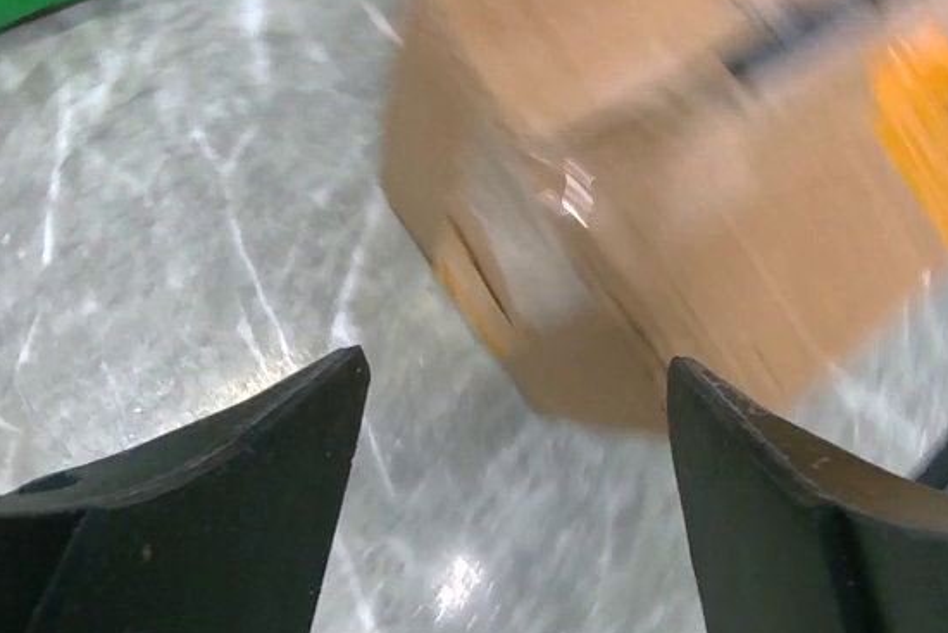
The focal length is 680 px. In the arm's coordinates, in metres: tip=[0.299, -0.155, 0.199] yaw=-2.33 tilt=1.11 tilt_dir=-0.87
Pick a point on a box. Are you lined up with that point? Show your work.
Box: at (643, 168)
Where the gripper would land if it went straight down: (441, 403)
Gap right in the image ~ 0.033 m
Gap up in the image ~ 0.052 m
Image right, in the arm's axes = (cos(yaw), sin(yaw)) = (cos(-2.33), sin(-2.33)) = (-0.688, -0.725)
Image up, in the arm's axes = (-sin(yaw), cos(yaw)) = (0.725, -0.688)
Move = gap right * image right + gap up * image up = 0.033 * (-0.688, -0.725) + 0.052 * (0.725, -0.688) = (0.015, -0.060) m
New position = tip + move = (0.299, -0.155) + (0.015, -0.060) = (0.314, -0.215) m
Length of the move = sqrt(0.015**2 + (-0.060)**2) = 0.062 m
Lined up (within 0.02 m)? 0.062 >= 0.02, so no
